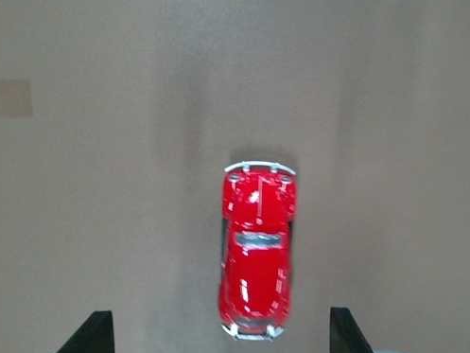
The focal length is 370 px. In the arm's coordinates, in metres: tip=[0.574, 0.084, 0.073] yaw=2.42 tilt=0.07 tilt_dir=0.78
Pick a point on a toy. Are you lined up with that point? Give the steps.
Toy: at (257, 250)
Going straight down, the gripper lands at: (229, 269)
Gap right in the image: about 0.017 m
Gap up in the image: about 0.012 m
Image right, in the arm's axes = (cos(yaw), sin(yaw)) = (cos(2.42), sin(2.42)) = (-0.751, 0.661)
Image up, in the arm's axes = (-sin(yaw), cos(yaw)) = (-0.661, -0.751)
Move = gap right * image right + gap up * image up = 0.017 * (-0.751, 0.661) + 0.012 * (-0.661, -0.751) = (-0.021, 0.002) m
New position = tip + move = (0.574, 0.084) + (-0.021, 0.002) = (0.553, 0.086) m
Length of the move = sqrt((-0.021)^2 + 0.002^2) = 0.021 m
Lined up (within 0.02 m)? 0.021 >= 0.02, so no
